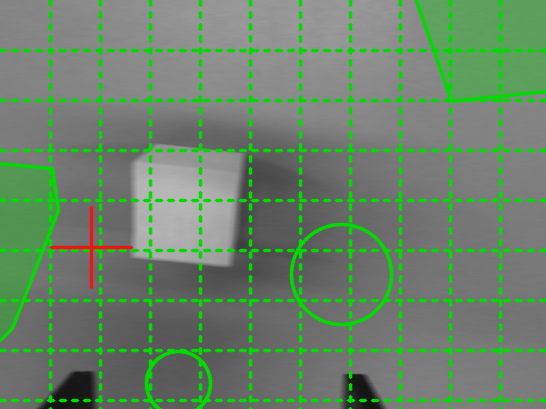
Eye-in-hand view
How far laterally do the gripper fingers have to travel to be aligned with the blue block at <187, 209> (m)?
left by 0.019 m
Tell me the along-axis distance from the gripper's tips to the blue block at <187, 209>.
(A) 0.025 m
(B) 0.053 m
B
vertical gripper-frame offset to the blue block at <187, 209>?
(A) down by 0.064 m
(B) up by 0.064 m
B
